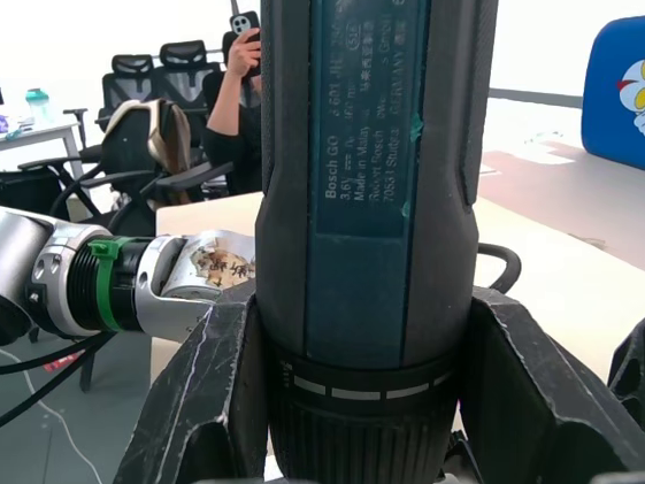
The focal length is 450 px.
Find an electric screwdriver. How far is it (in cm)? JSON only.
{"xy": [377, 54], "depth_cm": 6.0}
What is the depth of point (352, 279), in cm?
6.6
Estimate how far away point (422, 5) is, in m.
0.06
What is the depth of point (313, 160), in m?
0.06
